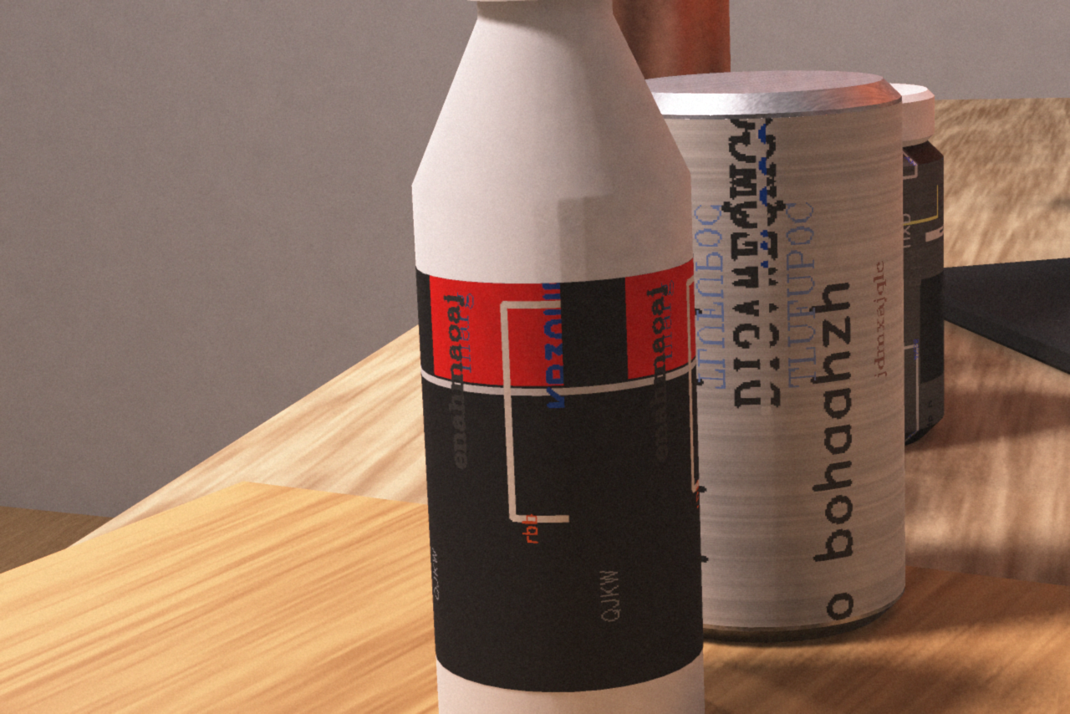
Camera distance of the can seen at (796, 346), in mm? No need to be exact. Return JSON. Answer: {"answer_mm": 479}
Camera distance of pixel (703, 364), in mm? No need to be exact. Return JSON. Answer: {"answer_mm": 483}
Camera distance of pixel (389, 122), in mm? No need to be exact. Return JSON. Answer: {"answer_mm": 3465}
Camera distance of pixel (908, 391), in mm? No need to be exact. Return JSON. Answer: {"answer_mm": 657}
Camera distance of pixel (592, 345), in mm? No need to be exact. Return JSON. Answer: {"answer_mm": 414}
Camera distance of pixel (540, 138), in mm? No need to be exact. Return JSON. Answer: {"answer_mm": 411}
